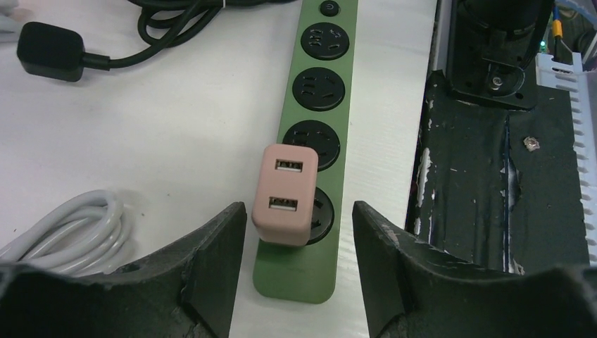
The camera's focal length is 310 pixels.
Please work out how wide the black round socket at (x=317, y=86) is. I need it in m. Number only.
0.037
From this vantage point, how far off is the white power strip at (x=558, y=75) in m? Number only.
0.259
